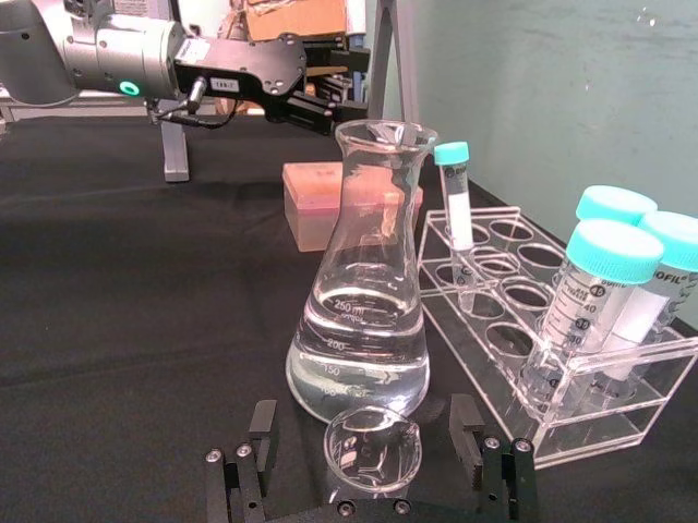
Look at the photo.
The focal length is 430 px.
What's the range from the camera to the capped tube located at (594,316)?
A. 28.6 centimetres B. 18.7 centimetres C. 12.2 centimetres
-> B. 18.7 centimetres
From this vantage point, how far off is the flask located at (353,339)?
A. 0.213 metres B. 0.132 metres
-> A. 0.213 metres
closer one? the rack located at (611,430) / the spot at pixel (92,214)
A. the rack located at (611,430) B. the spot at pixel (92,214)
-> A. the rack located at (611,430)
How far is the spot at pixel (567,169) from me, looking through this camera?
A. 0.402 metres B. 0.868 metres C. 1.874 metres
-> B. 0.868 metres
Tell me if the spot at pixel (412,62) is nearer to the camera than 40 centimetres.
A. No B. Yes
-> A. No
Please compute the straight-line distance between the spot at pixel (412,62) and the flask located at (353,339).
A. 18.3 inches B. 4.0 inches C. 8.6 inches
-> A. 18.3 inches
